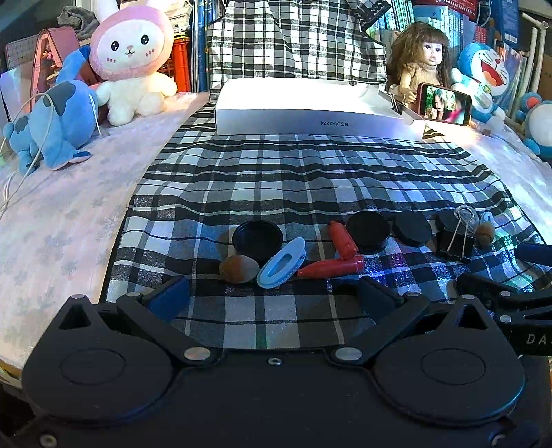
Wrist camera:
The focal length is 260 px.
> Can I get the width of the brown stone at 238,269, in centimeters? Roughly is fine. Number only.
2
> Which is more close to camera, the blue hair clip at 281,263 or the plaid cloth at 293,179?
blue hair clip
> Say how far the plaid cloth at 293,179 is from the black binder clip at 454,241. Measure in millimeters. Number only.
155
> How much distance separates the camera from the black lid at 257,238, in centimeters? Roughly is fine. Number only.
17
